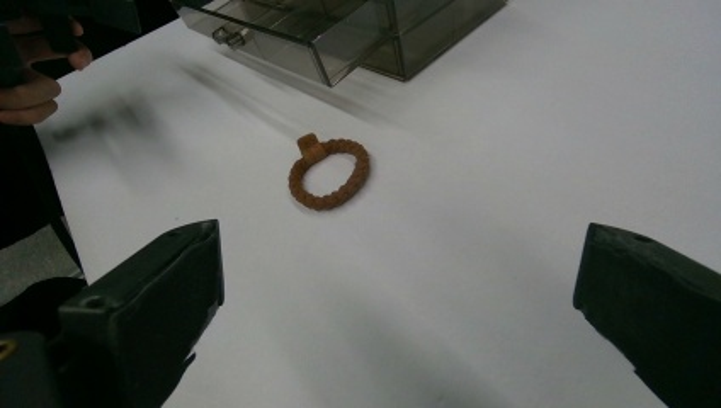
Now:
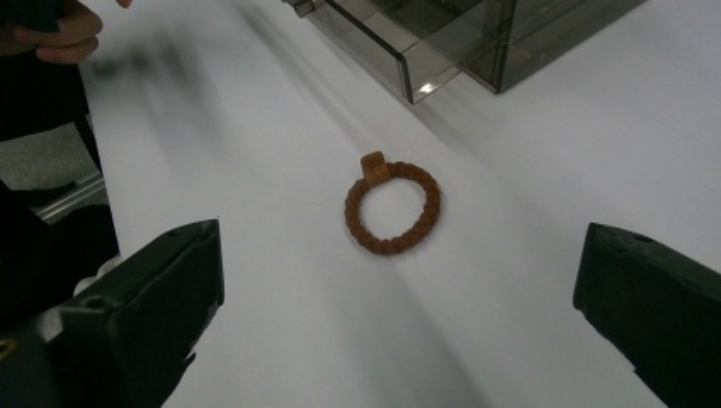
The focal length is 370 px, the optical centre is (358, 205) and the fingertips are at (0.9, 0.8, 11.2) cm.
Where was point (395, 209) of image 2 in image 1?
[332, 175]
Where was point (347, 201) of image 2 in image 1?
[290, 176]
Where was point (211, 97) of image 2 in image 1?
[166, 132]
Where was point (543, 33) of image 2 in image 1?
[427, 29]
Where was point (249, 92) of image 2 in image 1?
[198, 123]
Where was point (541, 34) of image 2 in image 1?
[426, 30]
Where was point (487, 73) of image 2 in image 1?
[393, 69]
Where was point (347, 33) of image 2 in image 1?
[274, 55]
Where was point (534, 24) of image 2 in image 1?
[417, 18]
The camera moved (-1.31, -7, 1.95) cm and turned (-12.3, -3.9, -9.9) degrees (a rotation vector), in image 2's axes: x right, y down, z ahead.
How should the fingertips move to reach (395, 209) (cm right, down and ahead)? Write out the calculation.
Same point in image 1: (332, 175)
Lens distortion: small
With the camera's turn undone = (332, 175) rotated by (12.3, 3.9, 9.9) degrees = (369, 91)
Shift in y = 91 - 209 = -118 px
Pixels from centre = 91 - 205 = -114 px
Depth = (focal length · move down - pixels from centre · move ahead) / shift = (370 · (-7) - (-114) · 1.95) / (-118) = (-2590 - (-222.3)) / (-118) = -2367.7 / (-118) = 20.1 cm
Right of the camera = (x - centre x) · depth / focal length = (395 - 358) · 20.1 / 370 = 2.0 cm
Down from the camera = (y - centre y) · depth / focal length = (209 - 205) · 20.1 / 370 = 0.2 cm
From the fingertips = (right, down, depth) - fingertips = (2.0, 0.2, 20.1) - (0.9, 0.8, 11.2) = (1.1, -0.6, 8.9) cm
Between the fingers? no
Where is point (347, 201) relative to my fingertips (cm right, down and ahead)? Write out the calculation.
Same point in image 1: (290, 176)
Lens distortion: small
With the camera's turn undone = (290, 176) rotated by (12.3, 3.9, 9.9) degrees = (327, 85)
Shift in y = 85 - 201 = -116 px
Pixels from centre = 85 - 205 = -120 px
Depth = (focal length · move down - pixels from centre · move ahead) / shift = (370 · (-7) - (-120) · 1.95) / (-116) = (-2590 - (-234)) / (-116) = -2356 / (-116) = 20.3 cm
Right of the camera = (x - centre x) · depth / focal length = (347 - 358) · 20.3 / 370 = -0.6 cm
Down from the camera = (y - centre y) · depth / focal length = (201 - 205) · 20.3 / 370 = -0.2 cm
From the fingertips = (right, down, depth) - fingertips = (-0.6, -0.2, 20.3) - (0.9, 0.8, 11.2) = (-1.5, -1.0, 9.1) cm
Between the fingers? no
